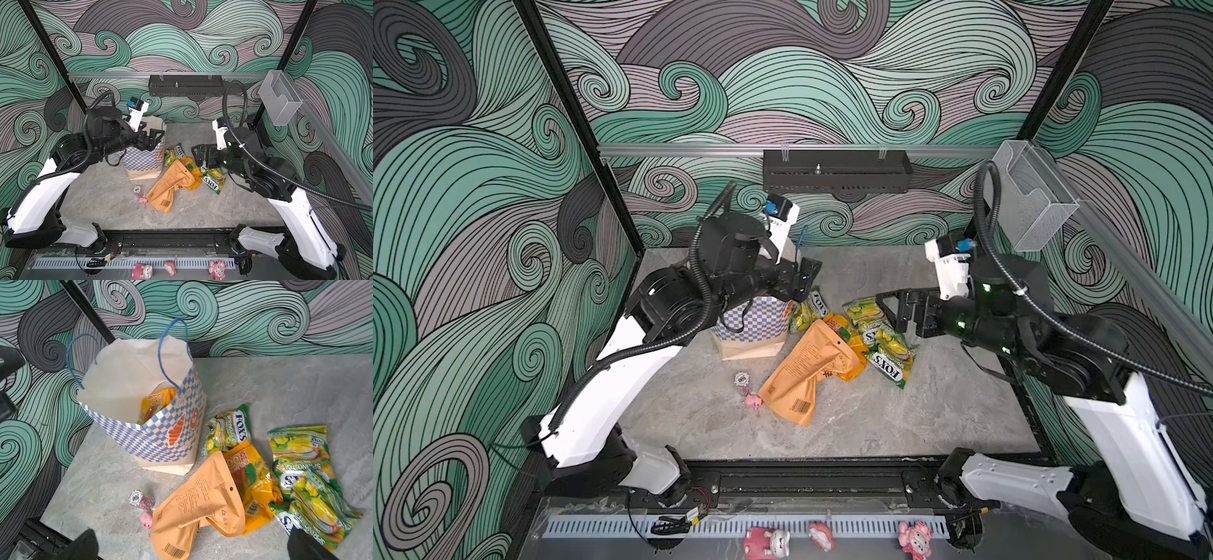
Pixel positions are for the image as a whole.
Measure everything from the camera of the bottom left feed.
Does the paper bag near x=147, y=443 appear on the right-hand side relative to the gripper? no
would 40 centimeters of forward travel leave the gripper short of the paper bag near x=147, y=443 no
